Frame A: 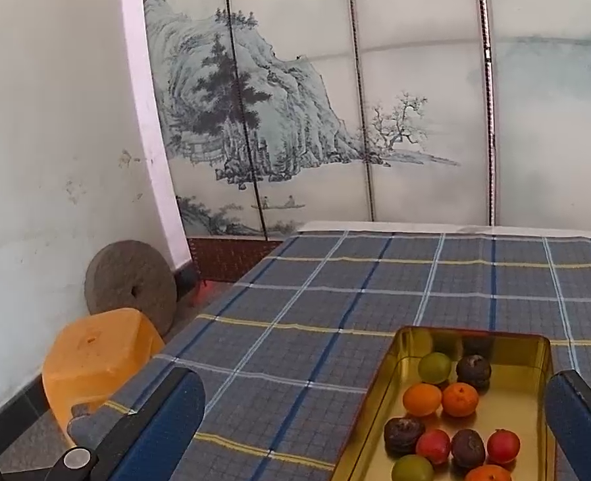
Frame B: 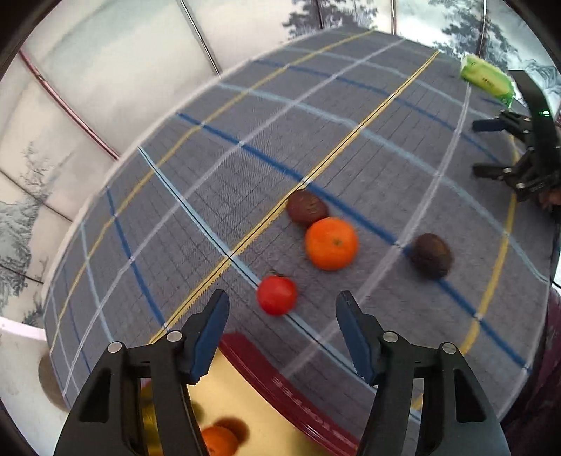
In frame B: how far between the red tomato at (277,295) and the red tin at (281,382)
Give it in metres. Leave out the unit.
0.07
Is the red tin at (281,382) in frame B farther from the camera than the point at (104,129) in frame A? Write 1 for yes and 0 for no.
0
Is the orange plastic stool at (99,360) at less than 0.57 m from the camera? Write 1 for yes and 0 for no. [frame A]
0
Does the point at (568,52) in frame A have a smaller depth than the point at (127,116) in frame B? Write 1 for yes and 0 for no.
0
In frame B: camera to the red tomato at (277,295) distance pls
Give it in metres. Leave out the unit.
0.15
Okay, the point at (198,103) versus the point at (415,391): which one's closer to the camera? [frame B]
point at (415,391)
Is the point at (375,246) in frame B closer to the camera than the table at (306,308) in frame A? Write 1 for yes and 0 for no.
1
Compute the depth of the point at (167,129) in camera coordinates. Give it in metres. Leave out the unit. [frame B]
0.33
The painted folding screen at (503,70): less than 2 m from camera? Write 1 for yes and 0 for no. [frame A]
1
